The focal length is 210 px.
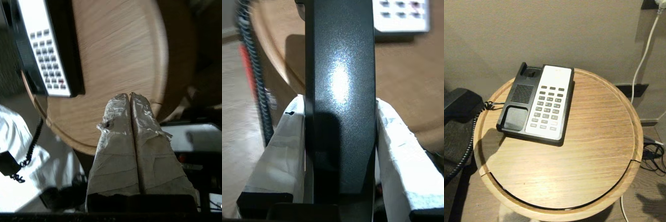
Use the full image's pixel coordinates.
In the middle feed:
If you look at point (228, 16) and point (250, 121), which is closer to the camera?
point (228, 16)

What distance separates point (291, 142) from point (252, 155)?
2.508 ft

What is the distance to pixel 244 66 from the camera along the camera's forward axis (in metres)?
0.808

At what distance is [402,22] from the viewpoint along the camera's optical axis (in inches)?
10.71

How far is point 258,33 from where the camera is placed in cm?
23.9

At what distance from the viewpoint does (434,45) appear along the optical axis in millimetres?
326

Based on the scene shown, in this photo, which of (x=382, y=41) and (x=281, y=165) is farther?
(x=382, y=41)

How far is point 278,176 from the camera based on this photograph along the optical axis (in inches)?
2.35

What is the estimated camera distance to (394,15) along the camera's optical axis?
26.7cm

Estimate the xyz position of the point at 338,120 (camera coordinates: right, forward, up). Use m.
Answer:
(0.002, 0.091, -0.004)

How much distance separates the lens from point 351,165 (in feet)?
0.296

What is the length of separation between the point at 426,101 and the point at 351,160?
254mm

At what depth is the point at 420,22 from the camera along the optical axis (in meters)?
0.280

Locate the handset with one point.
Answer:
(340, 58)

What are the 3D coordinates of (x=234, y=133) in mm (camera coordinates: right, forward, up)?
(-364, 761, -82)

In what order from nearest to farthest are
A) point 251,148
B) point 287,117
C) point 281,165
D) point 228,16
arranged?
point 281,165 → point 287,117 → point 228,16 → point 251,148

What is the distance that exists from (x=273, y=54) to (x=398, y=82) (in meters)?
0.168
